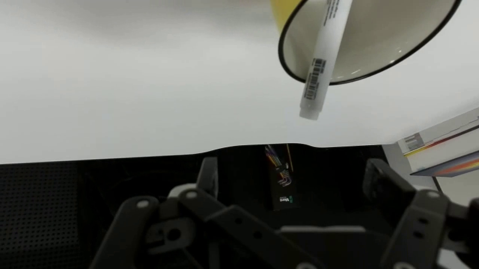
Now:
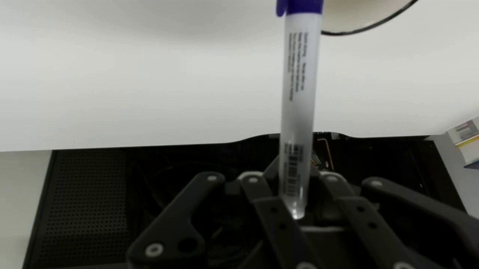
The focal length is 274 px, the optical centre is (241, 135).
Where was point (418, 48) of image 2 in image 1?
[383, 74]
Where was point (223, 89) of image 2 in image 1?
[192, 106]
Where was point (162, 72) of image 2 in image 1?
[124, 90]
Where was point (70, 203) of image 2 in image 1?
[8, 215]
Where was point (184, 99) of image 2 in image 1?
[148, 116]
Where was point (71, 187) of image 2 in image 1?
[8, 197]
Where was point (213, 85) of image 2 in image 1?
[181, 103]
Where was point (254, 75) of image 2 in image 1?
[225, 94]
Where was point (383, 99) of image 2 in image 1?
[346, 116]
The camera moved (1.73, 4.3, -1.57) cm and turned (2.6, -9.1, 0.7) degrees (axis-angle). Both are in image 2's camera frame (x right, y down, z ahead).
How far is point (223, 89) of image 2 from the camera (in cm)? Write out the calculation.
Same point in image 1: (192, 106)
Lens distortion: small
Corrected for the turn = (192, 106) rotated by (-2.6, 9.1, -0.7) degrees = (236, 119)
Parallax in y = 119 - 89 = 30 px
Pixels from centre = 119 - 135 = -16 px
Depth = (focal length · move down - pixels from centre · move ahead) / parallax = (274 · 4.3 - (-16) · (-1.57)) / 30 = (1178.2 - 25.12) / 30 = 1153.08 / 30 = 38.4 cm
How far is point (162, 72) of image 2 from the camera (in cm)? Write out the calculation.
Same point in image 1: (124, 90)
Lens distortion: small
Corrected for the turn = (124, 90) rotated by (-2.6, 9.1, -0.7) degrees = (173, 106)
Parallax in y = 106 - 72 = 34 px
Pixels from centre = 106 - 135 = -29 px
Depth = (focal length · move down - pixels from centre · move ahead) / parallax = (274 · 4.3 - (-29) · (-1.57)) / 34 = (1178.2 - 45.53) / 34 = 1132.67 / 34 = 33.3 cm
